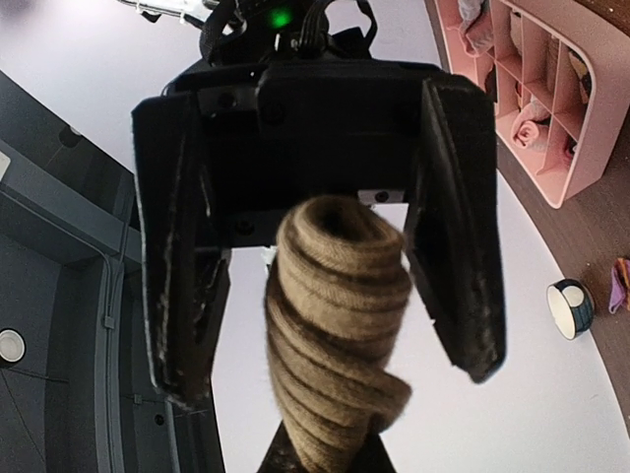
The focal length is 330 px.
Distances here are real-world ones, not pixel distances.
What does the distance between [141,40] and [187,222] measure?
754 millimetres

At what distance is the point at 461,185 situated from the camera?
72 millimetres

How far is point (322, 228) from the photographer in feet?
0.220

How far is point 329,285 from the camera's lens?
6.0 centimetres

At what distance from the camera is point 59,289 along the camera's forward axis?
2259 mm

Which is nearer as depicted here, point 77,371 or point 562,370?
point 562,370

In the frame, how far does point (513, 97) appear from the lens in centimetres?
39.6

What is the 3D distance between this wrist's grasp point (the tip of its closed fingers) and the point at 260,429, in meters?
0.800

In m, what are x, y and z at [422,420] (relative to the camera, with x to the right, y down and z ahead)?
(0.211, 0.370, 0.622)

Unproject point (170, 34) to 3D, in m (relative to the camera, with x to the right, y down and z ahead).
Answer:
(-0.331, -0.458, 0.566)

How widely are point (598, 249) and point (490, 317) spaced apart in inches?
20.31

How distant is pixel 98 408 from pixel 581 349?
267.1cm

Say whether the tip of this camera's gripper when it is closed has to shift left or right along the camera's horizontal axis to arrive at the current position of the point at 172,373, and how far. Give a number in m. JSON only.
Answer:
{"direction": "left", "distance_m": 0.030}

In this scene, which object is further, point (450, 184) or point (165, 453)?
point (165, 453)

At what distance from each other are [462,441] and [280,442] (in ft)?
2.215

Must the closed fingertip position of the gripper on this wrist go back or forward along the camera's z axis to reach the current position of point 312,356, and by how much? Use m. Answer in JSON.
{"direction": "back", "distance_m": 0.032}

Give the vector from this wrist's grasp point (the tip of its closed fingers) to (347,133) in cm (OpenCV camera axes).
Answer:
(0.6, -8.8, 0.6)

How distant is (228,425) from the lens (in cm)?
79.8

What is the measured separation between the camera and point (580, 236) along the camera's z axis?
0.445m

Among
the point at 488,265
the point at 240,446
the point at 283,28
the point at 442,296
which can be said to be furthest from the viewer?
the point at 240,446

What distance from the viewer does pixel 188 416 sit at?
256.9 cm

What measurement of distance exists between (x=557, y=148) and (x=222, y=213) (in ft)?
1.339

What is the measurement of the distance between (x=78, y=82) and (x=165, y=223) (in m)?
0.851

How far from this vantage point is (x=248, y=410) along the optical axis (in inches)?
31.28

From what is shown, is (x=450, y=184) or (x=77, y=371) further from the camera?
(x=77, y=371)

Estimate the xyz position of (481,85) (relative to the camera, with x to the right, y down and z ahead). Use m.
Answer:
(0.255, -0.261, 0.452)

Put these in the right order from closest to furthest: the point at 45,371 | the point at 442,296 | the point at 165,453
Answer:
the point at 442,296 → the point at 45,371 → the point at 165,453
